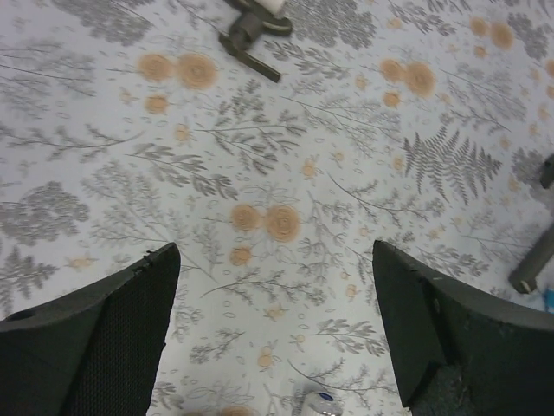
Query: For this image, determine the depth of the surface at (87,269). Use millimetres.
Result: Depth: 301mm.
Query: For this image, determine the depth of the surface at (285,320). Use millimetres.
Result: Depth: 347mm.
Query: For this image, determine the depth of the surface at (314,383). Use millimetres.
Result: Depth: 348mm.
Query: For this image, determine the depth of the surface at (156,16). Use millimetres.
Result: Depth: 345mm.
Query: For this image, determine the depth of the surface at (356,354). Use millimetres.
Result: Depth: 365mm.
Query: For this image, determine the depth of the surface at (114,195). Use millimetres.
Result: Depth: 315mm.
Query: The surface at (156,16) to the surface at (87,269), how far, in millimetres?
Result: Estimated: 261mm.
